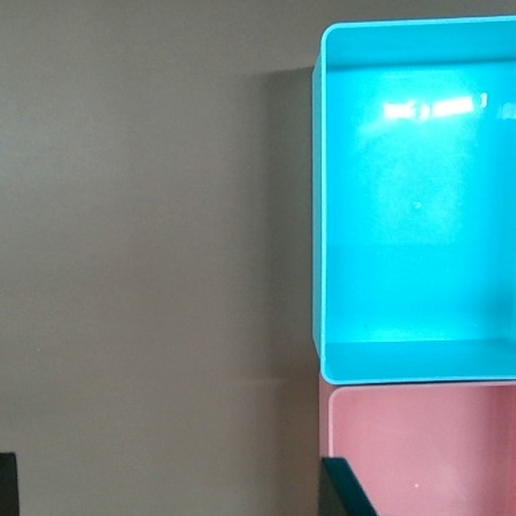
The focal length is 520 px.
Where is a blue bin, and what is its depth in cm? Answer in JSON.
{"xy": [456, 125], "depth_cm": 53.9}
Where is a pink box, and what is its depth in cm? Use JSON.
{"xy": [474, 460], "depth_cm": 59.5}
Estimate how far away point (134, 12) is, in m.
0.528
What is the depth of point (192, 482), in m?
0.608
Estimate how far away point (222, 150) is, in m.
0.548
